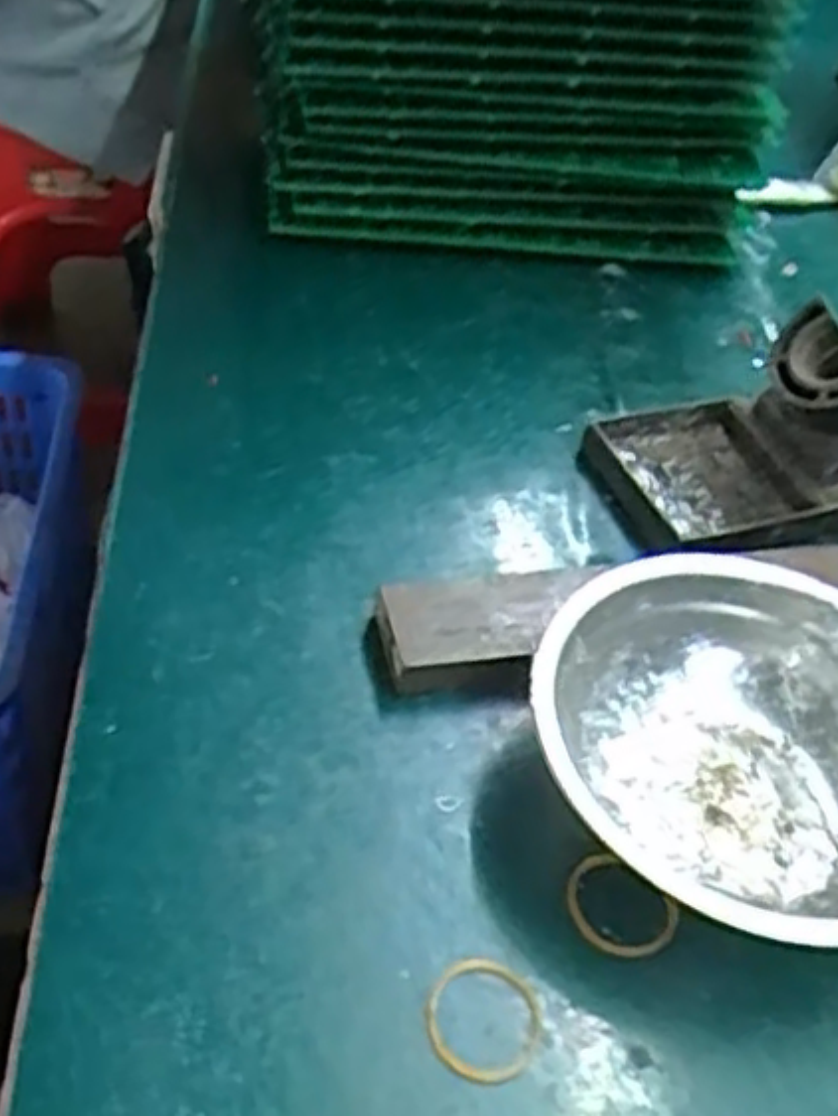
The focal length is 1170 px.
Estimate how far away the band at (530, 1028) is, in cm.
30.9
